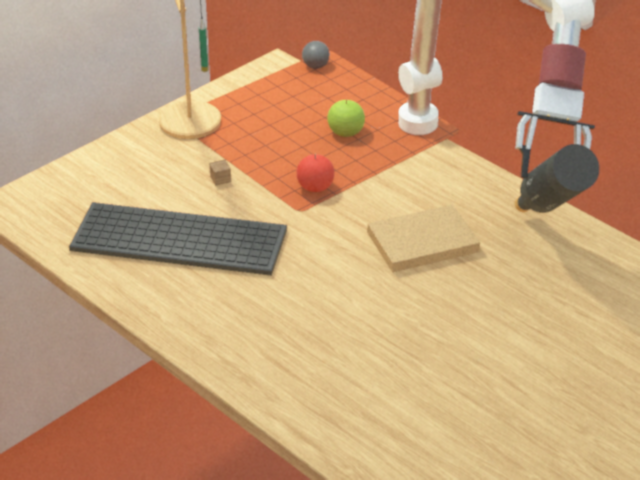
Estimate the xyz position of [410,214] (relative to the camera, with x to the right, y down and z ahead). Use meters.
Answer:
(0.159, -0.045, 2.590)

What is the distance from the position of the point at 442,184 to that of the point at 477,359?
46.9cm

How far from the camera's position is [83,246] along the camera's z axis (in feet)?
8.313

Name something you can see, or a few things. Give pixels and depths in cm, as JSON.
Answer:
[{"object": "block", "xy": [220, 172], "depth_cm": 268.1}, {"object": "keyboard", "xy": [180, 238], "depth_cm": 254.6}]

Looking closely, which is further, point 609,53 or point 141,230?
point 609,53

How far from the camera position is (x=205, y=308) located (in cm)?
242.7

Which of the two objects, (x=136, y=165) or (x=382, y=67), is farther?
(x=382, y=67)

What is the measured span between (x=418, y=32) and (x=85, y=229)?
70.0 centimetres

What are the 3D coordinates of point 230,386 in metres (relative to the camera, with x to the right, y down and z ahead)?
(-0.139, 0.227, 2.283)

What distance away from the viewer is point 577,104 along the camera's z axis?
8.129 feet

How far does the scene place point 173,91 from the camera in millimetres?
3264

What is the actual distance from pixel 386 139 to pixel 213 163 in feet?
1.132

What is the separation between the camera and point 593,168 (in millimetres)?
2318

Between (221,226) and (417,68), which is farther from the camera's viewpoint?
(417,68)

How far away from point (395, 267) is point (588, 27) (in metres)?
2.629

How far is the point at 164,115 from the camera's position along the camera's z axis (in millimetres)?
2851

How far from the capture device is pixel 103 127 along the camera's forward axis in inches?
124.32

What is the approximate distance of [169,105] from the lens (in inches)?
114.42
